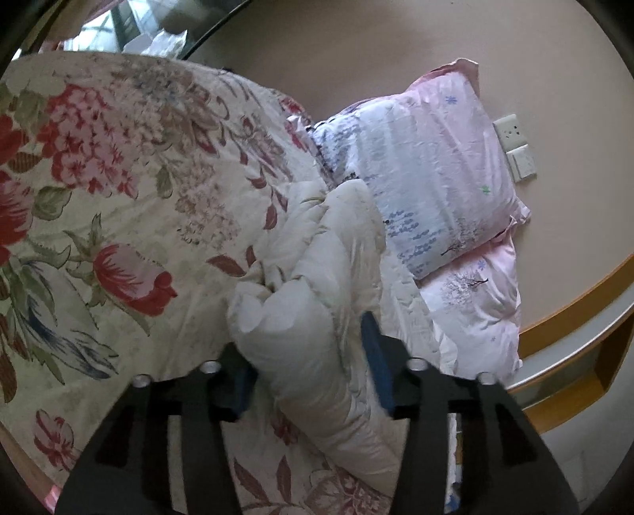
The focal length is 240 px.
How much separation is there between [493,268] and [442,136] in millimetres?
326

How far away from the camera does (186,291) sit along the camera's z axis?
112 mm

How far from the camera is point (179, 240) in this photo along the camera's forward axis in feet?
0.39

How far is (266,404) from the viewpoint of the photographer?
0.12m

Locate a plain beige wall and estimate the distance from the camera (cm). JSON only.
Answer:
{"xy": [357, 52], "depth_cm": 43.2}

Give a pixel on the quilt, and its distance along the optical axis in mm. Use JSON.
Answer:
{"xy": [131, 206], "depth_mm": 95}

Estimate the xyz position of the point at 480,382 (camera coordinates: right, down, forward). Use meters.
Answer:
(0.059, 0.044, 0.062)

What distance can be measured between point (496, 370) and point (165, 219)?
78.6cm

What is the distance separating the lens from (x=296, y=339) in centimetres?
8.1

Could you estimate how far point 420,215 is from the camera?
1.387 feet

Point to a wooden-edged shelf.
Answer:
(575, 317)

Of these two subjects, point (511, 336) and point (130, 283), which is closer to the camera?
point (130, 283)

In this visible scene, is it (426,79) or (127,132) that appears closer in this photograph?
(127,132)

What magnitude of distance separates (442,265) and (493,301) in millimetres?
183

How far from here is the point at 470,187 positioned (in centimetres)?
39.5

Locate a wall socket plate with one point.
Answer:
[514,144]

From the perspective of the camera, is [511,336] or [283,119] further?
[511,336]

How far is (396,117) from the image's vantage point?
37.4cm

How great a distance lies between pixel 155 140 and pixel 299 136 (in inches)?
12.44

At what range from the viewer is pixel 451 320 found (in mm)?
471

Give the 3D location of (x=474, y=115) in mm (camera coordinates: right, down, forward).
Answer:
(333, -291, 356)
